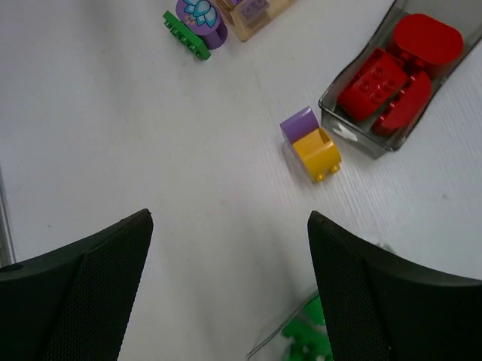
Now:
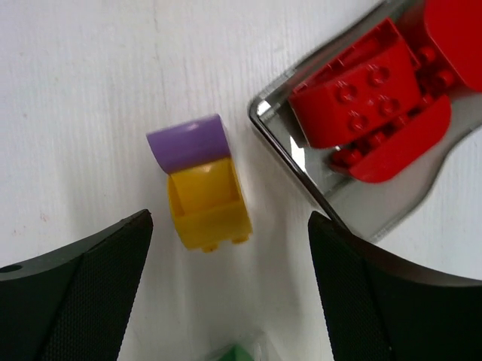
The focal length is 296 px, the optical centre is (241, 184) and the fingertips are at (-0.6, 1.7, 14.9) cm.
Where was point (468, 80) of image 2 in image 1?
[433, 61]
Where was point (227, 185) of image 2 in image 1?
[320, 139]
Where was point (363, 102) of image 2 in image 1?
[375, 88]
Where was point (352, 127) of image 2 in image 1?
[374, 101]
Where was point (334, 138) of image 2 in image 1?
[366, 109]
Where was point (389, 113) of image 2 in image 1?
[391, 88]
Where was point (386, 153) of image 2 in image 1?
[399, 109]
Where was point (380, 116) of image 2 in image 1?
[386, 91]
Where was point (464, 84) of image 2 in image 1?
[430, 63]
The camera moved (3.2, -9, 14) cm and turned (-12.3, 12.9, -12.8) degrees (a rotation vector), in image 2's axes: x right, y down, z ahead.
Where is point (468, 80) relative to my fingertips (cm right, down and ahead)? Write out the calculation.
In image 1: (433, 61)
Lens distortion: small
With the camera's turn undone = (433, 61) rotated by (12.3, -12.9, 12.8) degrees = (390, 40)
Disparity in x = 390 − 468 = -78 px
Pixels from centre = 390 − 241 = 149 px
Depth = (focal length × move right − pixels from centre × move ahead) / disparity = (296 × 3.2 − 149 × 14) / (-78) = (947.2 − 2086) / (-78) = -1138.8 / (-78) = 14.6 cm
Right of the camera ≈ 11.4 cm
Down from the camera ≈ -5.2 cm
Offset = (right, down, depth) − fingertips = (11.4, -5.2, 14.6) − (-0.6, 1.7, 14.9) = (12.0, -6.9, -0.3) cm
Between the fingers? no
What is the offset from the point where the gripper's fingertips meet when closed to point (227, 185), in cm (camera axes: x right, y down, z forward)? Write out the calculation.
In image 1: (320, 139)
Lens distortion: small
With the camera's turn undone = (320, 139) rotated by (12.3, -12.9, 12.8) degrees = (269, 86)
Disparity in y = 86 − 185 = -99 px
Pixels from centre = 86 − 184 = -98 px
Depth = (focal length × move down − pixels from centre × move ahead) / disparity = (296 × (-9) − (-98) × 14) / (-99) = (-2664 − (-1372)) / (-99) = -1292 / (-99) = 13.1 cm
Right of the camera = (x − centre x) × depth / focal length = (227 − 241) × 13.1 / 296 = -0.6 cm
Down from the camera = (y − centre y) × depth / focal length = (185 − 184) × 13.1 / 296 = 0.0 cm
Offset = (right, down, depth) − fingertips = (-0.6, 0.0, 13.1) − (-0.6, 1.7, 14.9) = (0.0, -1.7, -1.8) cm
Between the fingers? no
